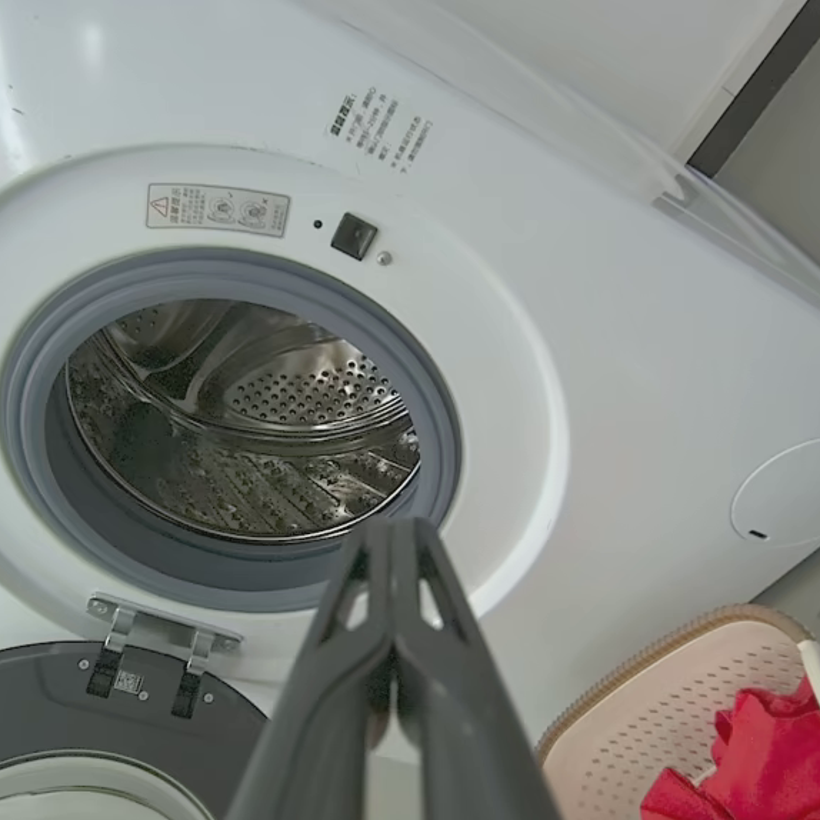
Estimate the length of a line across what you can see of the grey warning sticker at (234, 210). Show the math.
Real size ≈ 8.2 cm
Edge pixels: (146, 204), (287, 214)
Size in pixels = √((287 − 146)² + (214 − 204)²) = 141 px
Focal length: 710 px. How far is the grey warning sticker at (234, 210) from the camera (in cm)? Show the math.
Distance = focal length × real size / size in pixels = 710 × 8.2 / 141 = 41.3 cm
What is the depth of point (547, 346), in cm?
44.9
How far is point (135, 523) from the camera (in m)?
0.635
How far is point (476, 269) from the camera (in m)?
0.430
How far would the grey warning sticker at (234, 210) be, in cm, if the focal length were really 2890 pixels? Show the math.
Distance = focal length × real size / size in pixels = 2890 × 8.2 / 141 = 168.1 cm
